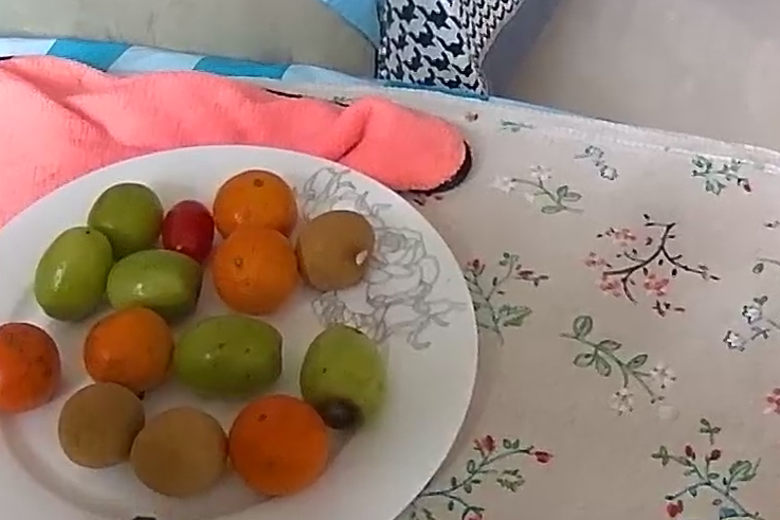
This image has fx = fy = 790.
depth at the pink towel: 0.328 metres.
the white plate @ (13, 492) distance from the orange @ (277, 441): 0.091 metres.
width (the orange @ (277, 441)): 0.030 metres.
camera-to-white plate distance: 0.227 metres.
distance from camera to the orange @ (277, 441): 0.226 metres.
